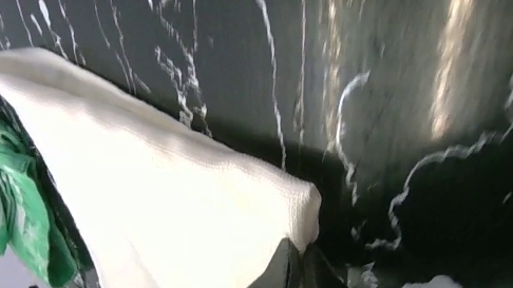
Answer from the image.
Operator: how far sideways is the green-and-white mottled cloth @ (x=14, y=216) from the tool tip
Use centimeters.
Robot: left 30.1
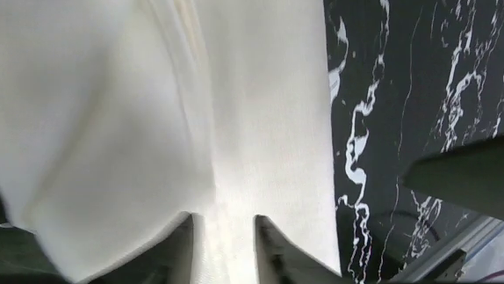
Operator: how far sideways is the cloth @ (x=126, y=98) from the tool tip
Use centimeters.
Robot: left 4.0
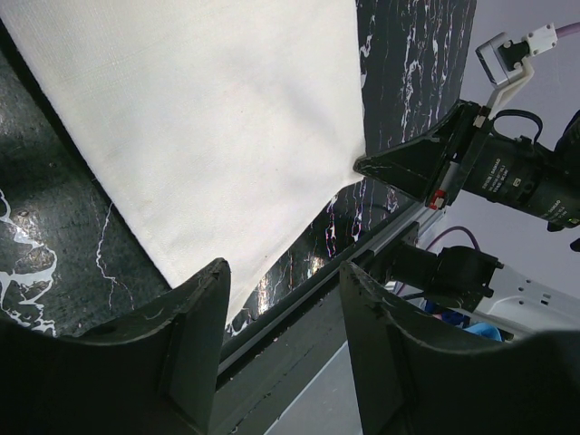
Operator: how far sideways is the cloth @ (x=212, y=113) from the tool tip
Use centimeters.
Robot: left 4.9
